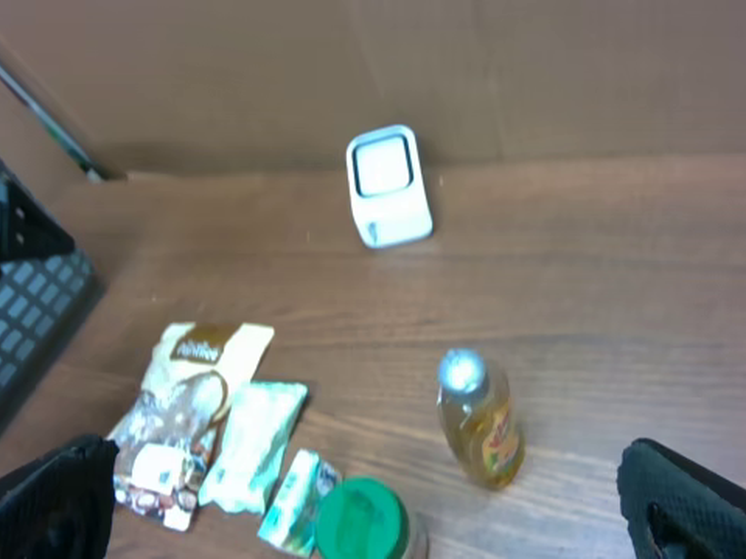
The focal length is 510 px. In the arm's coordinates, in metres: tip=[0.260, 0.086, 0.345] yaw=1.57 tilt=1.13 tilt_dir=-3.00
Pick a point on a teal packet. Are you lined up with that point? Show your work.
Teal packet: at (313, 479)
Spot straight below the gripper: below the image
Error right in the image ~ -0.152 m
Error up in the image ~ 0.101 m
Image right, in the arm's axes = (cos(yaw), sin(yaw)) = (cos(1.57), sin(1.57)) = (0.001, 1.000)
Image up, in the arm's axes = (-sin(yaw), cos(yaw)) = (-1.000, 0.001)
Move = error right * image right + error up * image up = -0.152 * (0.001, 1.000) + 0.101 * (-1.000, 0.001) = (-0.101, -0.152) m
Target = tip + move = (0.260, 0.086) + (-0.101, -0.152) = (0.159, -0.066) m
Distance to move = sqrt((-0.101)**2 + (-0.152)**2) = 0.182 m
Lined up (within 0.02 m)? 0.182 >= 0.02, so no
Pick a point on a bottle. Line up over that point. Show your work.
Bottle: at (485, 440)
Spot straight below the gripper: below the image
Error right in the image ~ -0.001 m
Error up in the image ~ 0.098 m
Image right, in the arm's axes = (cos(yaw), sin(yaw)) = (cos(1.57), sin(1.57)) = (0.001, 1.000)
Image up, in the arm's axes = (-sin(yaw), cos(yaw)) = (-1.000, 0.001)
Move = error right * image right + error up * image up = -0.001 * (0.001, 1.000) + 0.098 * (-1.000, 0.001) = (-0.098, -0.001) m
Target = tip + move = (0.260, 0.086) + (-0.098, -0.001) = (0.162, 0.085) m
Distance to move = sqrt((-0.098)**2 + (-0.001)**2) = 0.098 m
Lined up already (within 0.02 m)? 0.098 >= 0.02, so no
